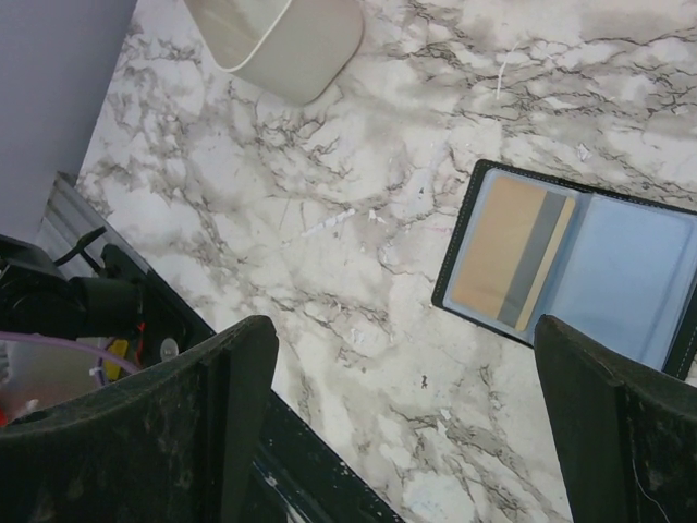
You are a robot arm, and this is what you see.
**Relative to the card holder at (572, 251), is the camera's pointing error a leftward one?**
yes

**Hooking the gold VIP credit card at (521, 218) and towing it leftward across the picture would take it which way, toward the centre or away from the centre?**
toward the centre

